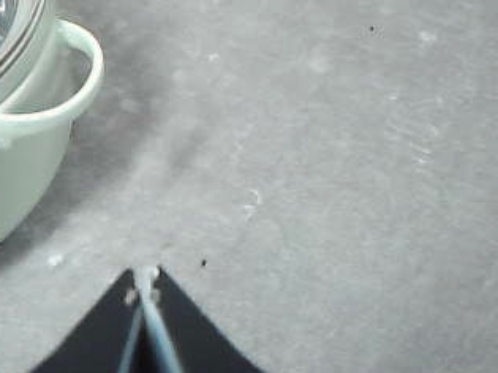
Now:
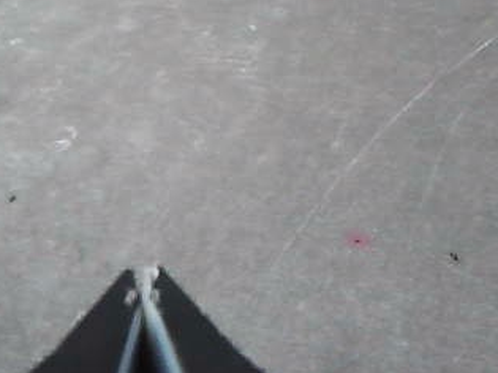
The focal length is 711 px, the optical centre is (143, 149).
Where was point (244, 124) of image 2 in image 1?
[410, 232]
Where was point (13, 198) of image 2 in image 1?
[204, 263]
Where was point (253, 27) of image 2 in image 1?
[440, 101]
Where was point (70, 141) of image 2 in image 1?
[255, 208]
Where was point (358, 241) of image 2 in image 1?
out of view
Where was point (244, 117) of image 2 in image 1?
[411, 224]
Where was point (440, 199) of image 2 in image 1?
out of view
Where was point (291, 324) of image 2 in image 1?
out of view
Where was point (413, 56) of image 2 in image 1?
out of view
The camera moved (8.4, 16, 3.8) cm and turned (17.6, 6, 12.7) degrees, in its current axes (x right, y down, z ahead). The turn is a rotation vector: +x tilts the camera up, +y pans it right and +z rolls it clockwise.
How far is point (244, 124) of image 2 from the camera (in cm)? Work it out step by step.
In image 1: (410, 232)
Lens distortion: small
Without the rotation = (410, 232) rotated by (-17.6, -6, -12.7) degrees = (381, 402)
Disparity in y = 402 - 124 = 278 px
Pixels from centre = 402 - 149 = 253 px
Depth = (focal length · move down - pixels from centre · move ahead) / disparity = (711 · 16 - 253 · 3.8) / 278 = (11376 - 961.4) / 278 = 10414.6 / 278 = 37.5 cm
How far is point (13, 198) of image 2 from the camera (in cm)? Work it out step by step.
In image 1: (204, 263)
Lens distortion: small
Without the rotation = (204, 263) rotated by (-17.6, -6, -12.7) degrees = (183, 493)
Disparity in y = 493 - 198 = 295 px
Pixels from centre = 493 - 149 = 344 px
Depth = (focal length · move down - pixels from centre · move ahead) / disparity = (711 · 16 - 344 · 3.8) / 295 = (11376 - 1307.2) / 295 = 10068.8 / 295 = 34.1 cm
